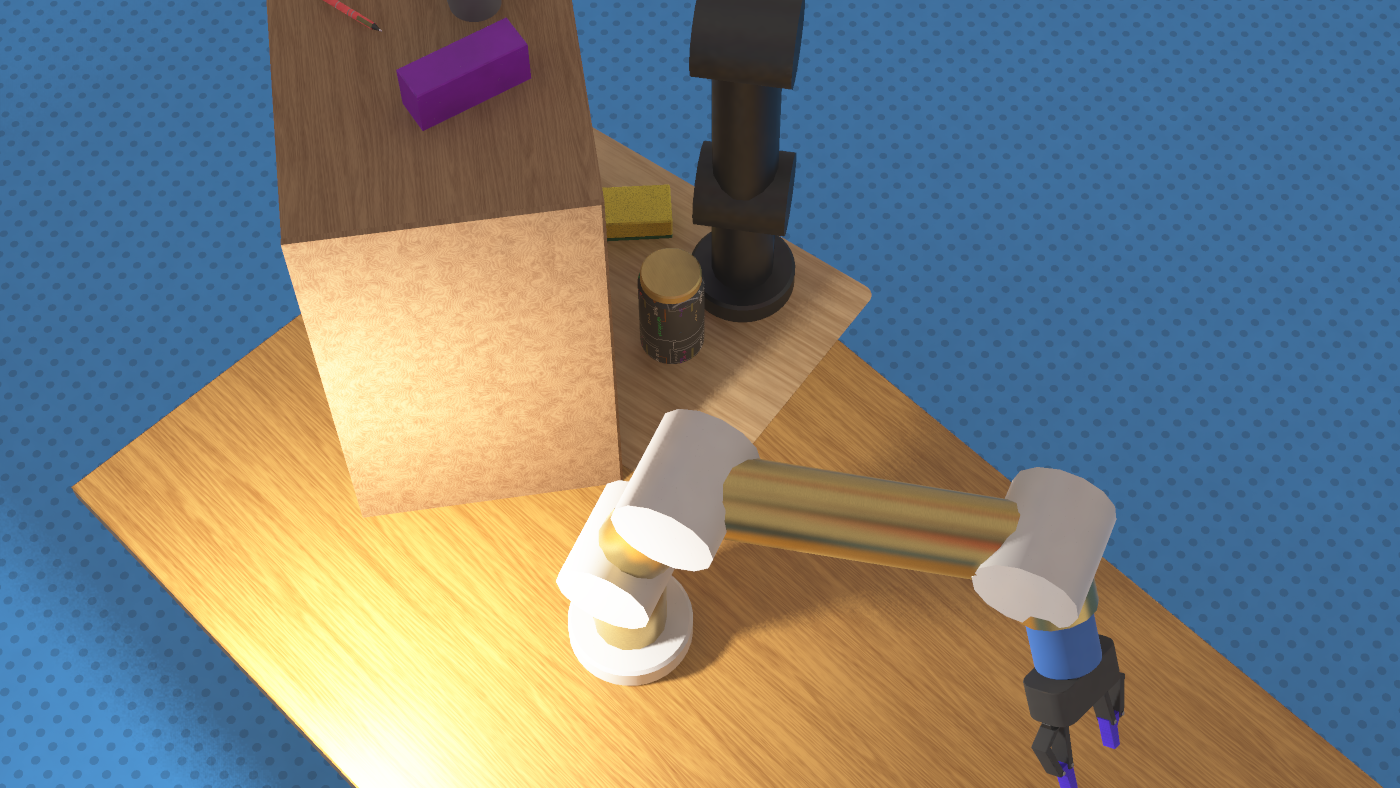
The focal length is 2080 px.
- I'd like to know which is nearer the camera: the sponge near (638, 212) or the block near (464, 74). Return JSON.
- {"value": "block"}
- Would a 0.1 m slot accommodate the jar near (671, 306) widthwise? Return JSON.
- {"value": true}
